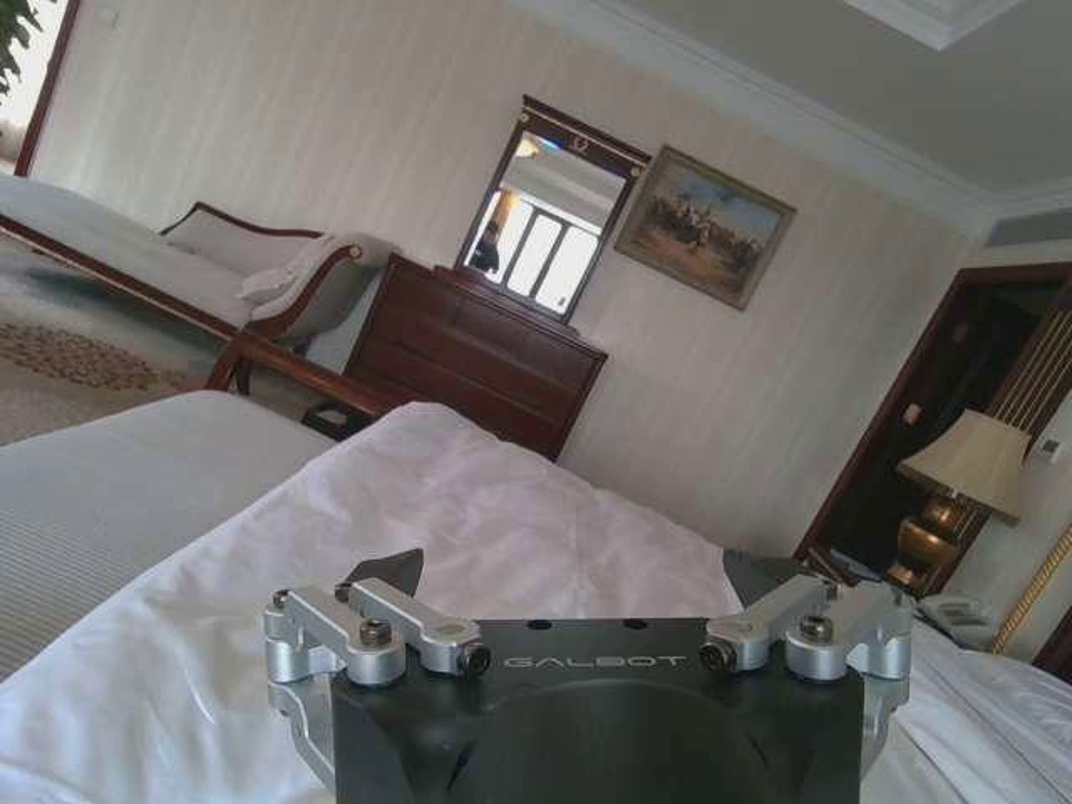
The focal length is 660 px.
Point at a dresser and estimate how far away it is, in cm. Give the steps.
Position in the image: (444, 339)
Edges: (371, 309), (585, 398)
Apparent size = √((585 - 371)² + (398 - 309)²) = 232 px
Actual size ≈ 115.0 cm
Distance = focal length × actual size / apparent size = 660 × 115.0 / 232 = 327.2 cm
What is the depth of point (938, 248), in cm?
358.5
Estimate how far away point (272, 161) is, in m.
3.581
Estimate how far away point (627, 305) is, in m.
3.678
